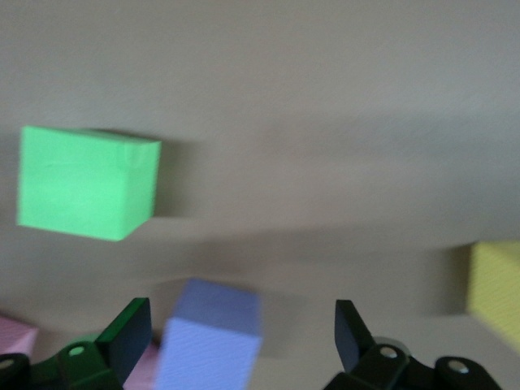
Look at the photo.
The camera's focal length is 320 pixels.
Along the direction of approach, how far does the green block at pixel (87,180) lie ahead of the tips?
=> The green block at pixel (87,180) is 1.0 in ahead.
to reach the pink block at pixel (143,378) do the jaws go right?
=> No
The gripper tips — how far from the purple block at pixel (17,335)?
=> Approximately 8.5 in.
Looking at the image, how far left or right of the fingertips is the blue-purple block at pixel (212,337)?
=> Should be 0.9 in left.
how much further does the gripper need to advance to be level with the pink block at pixel (143,378)
=> It's 2.9 in.
